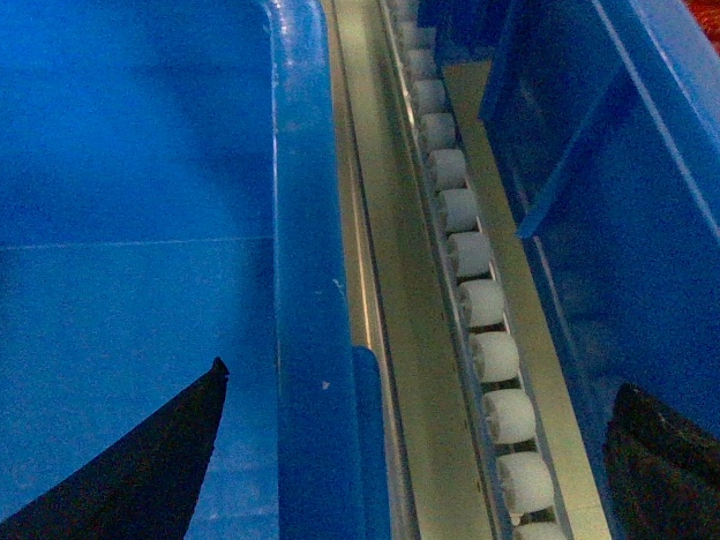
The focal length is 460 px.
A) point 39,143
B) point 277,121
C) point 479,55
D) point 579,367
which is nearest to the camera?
point 277,121

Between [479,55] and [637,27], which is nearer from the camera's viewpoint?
[637,27]

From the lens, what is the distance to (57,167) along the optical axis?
20.4cm

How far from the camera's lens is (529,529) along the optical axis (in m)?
0.242

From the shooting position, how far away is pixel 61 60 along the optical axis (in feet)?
0.509

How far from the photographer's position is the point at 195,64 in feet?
0.498

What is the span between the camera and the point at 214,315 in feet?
0.837

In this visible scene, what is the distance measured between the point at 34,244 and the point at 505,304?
28.9 centimetres

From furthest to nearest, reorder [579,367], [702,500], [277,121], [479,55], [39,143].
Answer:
[479,55] → [579,367] → [39,143] → [277,121] → [702,500]

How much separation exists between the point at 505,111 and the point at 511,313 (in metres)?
0.139

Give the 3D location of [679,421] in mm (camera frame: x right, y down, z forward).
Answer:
(57, 27, 81)

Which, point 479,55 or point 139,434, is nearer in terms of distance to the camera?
point 139,434

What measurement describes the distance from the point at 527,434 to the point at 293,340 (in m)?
0.222

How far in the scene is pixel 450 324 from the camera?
1.003 feet

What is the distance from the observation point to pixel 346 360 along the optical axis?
3.49 inches

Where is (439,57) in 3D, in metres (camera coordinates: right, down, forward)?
(0.069, -0.186, 0.406)

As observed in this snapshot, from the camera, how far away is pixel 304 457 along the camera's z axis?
0.081 m

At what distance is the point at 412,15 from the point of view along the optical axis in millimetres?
427

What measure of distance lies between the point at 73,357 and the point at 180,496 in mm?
206

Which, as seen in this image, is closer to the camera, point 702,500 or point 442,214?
point 702,500

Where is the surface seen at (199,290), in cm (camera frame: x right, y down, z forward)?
(-9.1, 1.1, 26.2)

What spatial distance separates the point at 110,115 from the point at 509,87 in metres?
0.239
